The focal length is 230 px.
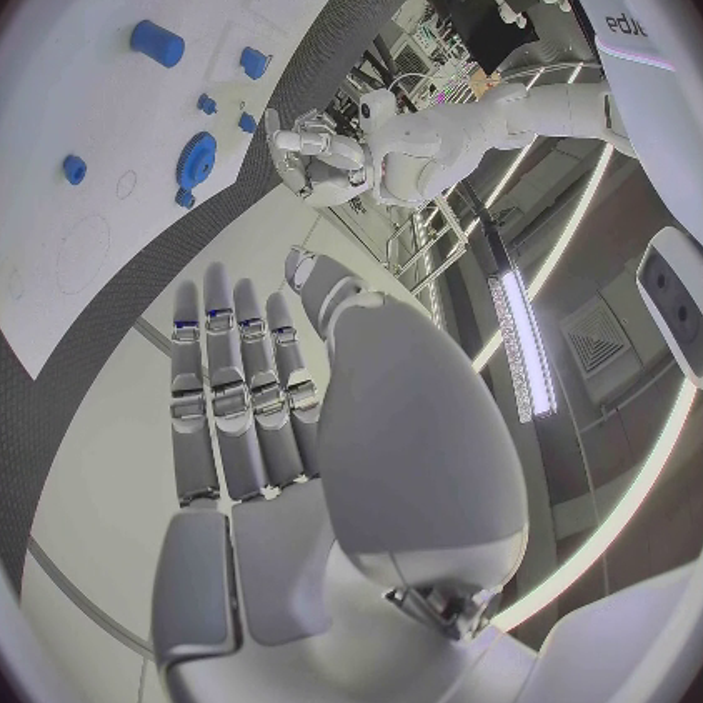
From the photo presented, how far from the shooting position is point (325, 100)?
49.2cm

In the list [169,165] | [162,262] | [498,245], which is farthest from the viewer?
[498,245]

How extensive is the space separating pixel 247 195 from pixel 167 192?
35.9 centimetres

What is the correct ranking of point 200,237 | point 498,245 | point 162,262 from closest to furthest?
point 162,262, point 200,237, point 498,245

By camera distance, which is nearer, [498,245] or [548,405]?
[548,405]

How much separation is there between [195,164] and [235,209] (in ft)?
1.090

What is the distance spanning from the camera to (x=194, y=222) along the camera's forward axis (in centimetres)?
32.4

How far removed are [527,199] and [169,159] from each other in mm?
4206

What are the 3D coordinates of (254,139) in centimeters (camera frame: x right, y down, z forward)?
(-17.9, -31.4, 32.2)

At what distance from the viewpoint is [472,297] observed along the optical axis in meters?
2.907

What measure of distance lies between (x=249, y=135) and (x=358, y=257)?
3.519 ft

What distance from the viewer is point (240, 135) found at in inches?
10.63

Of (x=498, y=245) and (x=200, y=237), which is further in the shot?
(x=498, y=245)

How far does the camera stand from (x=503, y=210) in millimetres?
2905

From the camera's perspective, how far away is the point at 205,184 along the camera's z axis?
275mm

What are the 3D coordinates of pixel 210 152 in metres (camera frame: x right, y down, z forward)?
(-0.176, -0.199, 0.207)

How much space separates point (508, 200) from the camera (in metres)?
2.820

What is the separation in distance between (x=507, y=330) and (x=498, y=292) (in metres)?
0.105

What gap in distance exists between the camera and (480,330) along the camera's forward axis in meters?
2.728

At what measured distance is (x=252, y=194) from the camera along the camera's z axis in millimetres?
529

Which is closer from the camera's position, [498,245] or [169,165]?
[169,165]

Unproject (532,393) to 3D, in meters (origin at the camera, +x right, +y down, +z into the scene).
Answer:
(0.503, 0.098, 0.511)

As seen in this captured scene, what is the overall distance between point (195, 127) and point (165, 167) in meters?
0.050
